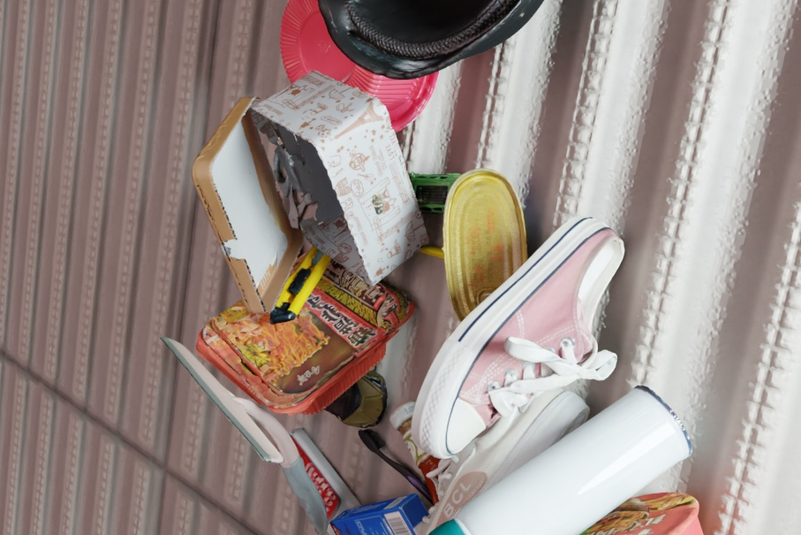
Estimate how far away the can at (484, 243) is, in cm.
73.2
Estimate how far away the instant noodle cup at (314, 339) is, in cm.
84.2
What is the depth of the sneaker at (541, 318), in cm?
64.9
